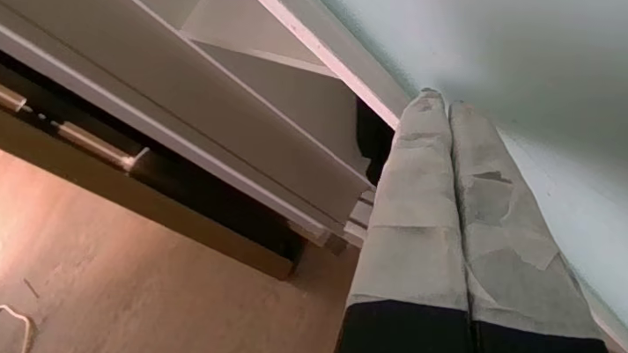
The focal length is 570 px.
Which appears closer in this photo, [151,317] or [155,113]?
[155,113]

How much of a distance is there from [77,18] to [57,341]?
114.8cm

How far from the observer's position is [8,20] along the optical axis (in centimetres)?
63.8

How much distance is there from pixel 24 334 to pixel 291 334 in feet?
3.172

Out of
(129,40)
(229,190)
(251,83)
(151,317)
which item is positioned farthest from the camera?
(151,317)

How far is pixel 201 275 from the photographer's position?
1336 mm

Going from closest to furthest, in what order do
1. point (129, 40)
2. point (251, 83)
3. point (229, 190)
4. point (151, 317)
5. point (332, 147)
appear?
point (129, 40) → point (251, 83) → point (332, 147) → point (229, 190) → point (151, 317)

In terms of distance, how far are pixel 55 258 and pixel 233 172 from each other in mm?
1132

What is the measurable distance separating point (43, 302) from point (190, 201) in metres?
0.937

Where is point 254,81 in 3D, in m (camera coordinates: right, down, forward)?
(-0.082, -0.136, 0.815)

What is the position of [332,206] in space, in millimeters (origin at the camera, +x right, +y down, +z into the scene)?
(36, 52, 1006)

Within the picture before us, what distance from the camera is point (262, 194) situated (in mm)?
917

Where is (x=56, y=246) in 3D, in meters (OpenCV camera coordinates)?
(-0.754, 0.206, 1.811)

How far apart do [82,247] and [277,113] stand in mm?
1086

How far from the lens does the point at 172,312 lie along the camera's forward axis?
1338mm

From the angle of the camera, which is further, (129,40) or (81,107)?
(81,107)

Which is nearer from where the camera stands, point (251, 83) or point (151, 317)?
point (251, 83)

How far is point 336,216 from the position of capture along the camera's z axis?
1.016 meters

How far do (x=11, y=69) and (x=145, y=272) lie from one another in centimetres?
76.8

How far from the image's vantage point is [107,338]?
145.0 centimetres

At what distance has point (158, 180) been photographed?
3.150ft

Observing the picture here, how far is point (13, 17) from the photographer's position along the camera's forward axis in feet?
2.098

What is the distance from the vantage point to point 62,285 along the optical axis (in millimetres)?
1684
